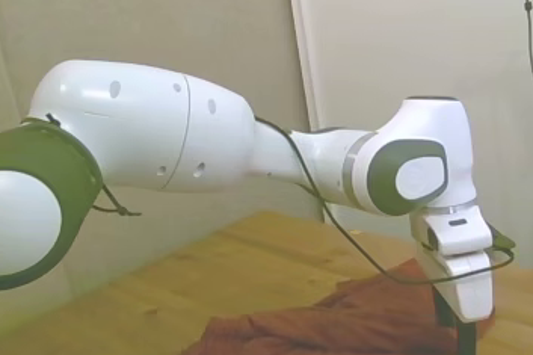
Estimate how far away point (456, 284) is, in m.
0.66
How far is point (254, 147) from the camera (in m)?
0.55
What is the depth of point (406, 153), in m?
0.64
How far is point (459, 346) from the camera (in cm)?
72.9
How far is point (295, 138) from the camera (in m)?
0.70
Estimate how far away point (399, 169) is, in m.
0.63
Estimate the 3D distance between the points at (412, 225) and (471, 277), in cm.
10.6
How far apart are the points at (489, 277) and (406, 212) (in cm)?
12.1
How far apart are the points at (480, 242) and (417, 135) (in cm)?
14.1
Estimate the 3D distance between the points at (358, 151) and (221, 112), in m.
0.20
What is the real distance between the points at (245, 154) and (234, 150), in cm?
1.5
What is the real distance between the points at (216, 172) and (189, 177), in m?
0.02
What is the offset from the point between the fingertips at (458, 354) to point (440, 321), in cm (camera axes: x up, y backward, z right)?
3.4, -3.3, -1.9
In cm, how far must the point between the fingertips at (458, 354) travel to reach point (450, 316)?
5.3
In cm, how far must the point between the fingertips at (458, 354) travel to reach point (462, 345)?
7.1
